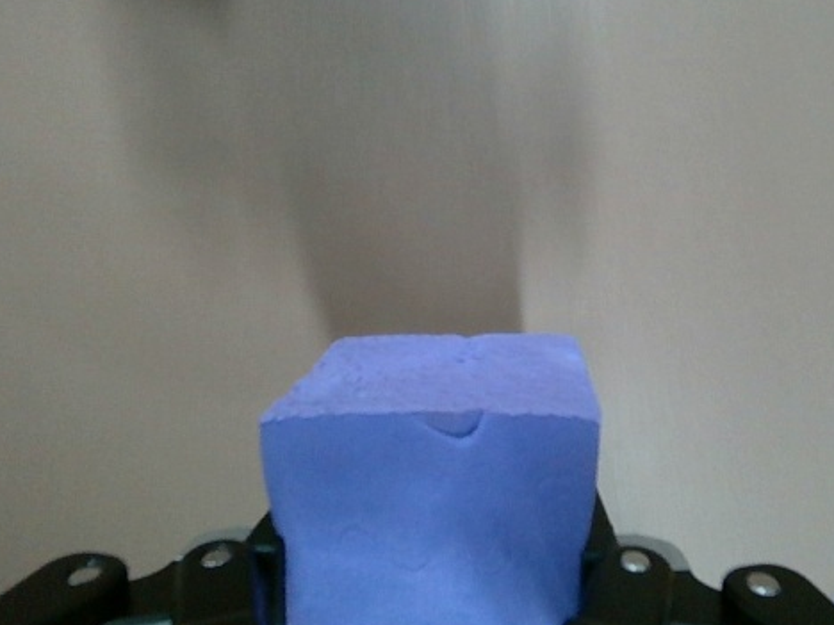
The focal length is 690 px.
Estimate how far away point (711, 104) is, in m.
0.216
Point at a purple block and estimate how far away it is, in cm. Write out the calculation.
Pixel: (432, 456)
Opposite edges: (271, 506), (592, 506)
Apparent span = 592 - 271 = 321 px
Actual span ≈ 5.5 cm
Distance = focal length × actual span / apparent span = 690 × 5.5 / 321 = 11.8 cm
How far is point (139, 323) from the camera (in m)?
0.228
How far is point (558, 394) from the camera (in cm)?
12.5
